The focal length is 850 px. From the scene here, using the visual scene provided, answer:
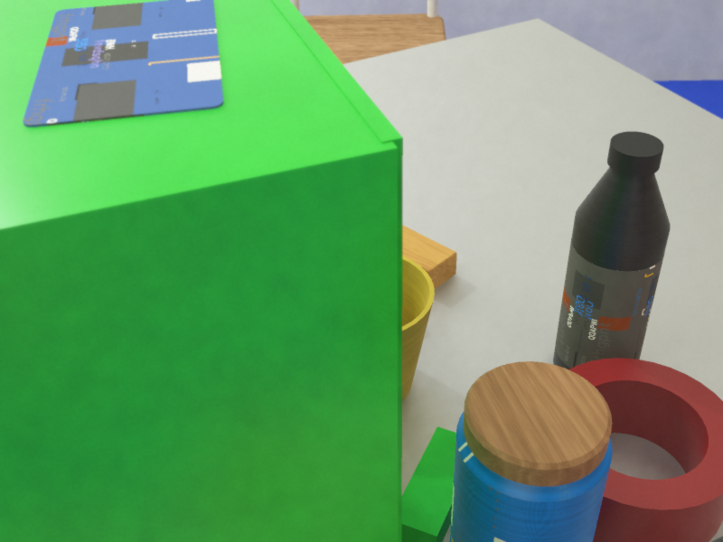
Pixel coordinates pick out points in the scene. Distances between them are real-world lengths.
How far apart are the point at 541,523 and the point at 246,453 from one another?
171mm

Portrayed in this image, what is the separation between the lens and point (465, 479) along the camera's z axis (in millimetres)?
389

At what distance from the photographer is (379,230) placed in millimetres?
229

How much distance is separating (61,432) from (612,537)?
1.124ft

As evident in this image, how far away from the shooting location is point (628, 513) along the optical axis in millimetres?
456

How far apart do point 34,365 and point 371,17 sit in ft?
7.426

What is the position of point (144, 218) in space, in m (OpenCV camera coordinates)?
(-0.052, -0.013, 0.202)

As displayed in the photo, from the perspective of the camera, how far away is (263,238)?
0.218 m

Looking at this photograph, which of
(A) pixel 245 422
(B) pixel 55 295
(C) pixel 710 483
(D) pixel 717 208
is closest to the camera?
(B) pixel 55 295

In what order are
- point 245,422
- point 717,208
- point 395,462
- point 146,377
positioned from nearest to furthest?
point 146,377, point 245,422, point 395,462, point 717,208

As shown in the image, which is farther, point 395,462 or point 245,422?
point 395,462

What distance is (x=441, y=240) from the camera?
727mm

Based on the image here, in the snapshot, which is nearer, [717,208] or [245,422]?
[245,422]

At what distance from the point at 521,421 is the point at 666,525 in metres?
0.142

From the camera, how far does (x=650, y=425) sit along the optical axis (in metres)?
0.541

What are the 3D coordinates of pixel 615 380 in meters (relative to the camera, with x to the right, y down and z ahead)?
(0.156, 0.067, 0.525)

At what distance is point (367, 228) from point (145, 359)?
68 mm

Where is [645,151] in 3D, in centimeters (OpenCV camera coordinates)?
(16.3, -6.8, 48.9)

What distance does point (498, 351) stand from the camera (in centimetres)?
61.7

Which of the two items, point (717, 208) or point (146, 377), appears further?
point (717, 208)

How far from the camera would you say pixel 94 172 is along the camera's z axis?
8.26 inches

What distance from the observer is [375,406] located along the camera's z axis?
0.269 metres

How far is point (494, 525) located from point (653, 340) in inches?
11.37
